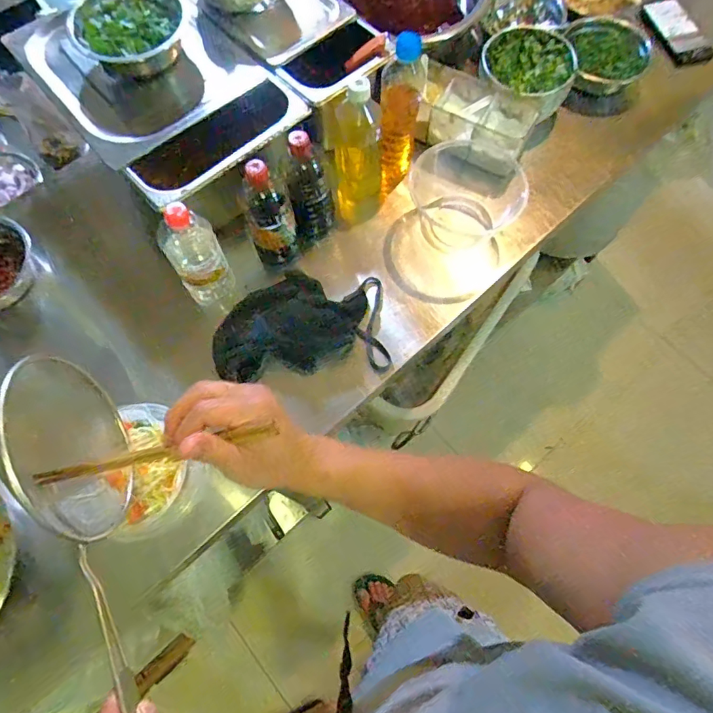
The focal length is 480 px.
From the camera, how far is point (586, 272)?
5.173ft

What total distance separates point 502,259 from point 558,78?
320mm

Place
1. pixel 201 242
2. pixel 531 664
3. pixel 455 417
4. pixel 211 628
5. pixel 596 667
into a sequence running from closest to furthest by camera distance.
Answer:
1. pixel 596 667
2. pixel 531 664
3. pixel 201 242
4. pixel 211 628
5. pixel 455 417

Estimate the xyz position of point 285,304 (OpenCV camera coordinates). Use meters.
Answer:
(-0.103, -0.076, 0.696)

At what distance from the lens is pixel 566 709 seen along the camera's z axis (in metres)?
0.24

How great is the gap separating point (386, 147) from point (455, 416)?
3.074 feet

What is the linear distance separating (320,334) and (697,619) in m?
0.55

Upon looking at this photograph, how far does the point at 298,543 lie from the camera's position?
1.37 metres

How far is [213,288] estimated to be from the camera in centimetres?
74.0

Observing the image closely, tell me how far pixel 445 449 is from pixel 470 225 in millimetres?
859

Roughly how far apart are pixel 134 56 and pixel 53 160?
0.35 metres

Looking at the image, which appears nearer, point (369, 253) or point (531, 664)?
point (531, 664)

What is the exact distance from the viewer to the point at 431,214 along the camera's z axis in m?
0.80

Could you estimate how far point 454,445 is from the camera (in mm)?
1473

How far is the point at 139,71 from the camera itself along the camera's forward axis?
70.6 centimetres

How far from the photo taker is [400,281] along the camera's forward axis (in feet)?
2.40

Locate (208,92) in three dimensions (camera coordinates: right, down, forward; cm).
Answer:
(-22.1, -39.4, 71.4)

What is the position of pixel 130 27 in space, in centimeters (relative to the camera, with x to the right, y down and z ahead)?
(-32.7, -47.4, 69.2)

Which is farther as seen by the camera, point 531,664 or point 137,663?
point 137,663

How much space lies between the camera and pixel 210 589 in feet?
3.12

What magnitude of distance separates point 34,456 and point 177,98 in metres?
0.54

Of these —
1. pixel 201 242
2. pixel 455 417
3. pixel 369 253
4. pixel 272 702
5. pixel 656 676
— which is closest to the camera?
pixel 656 676

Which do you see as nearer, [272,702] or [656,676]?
[656,676]
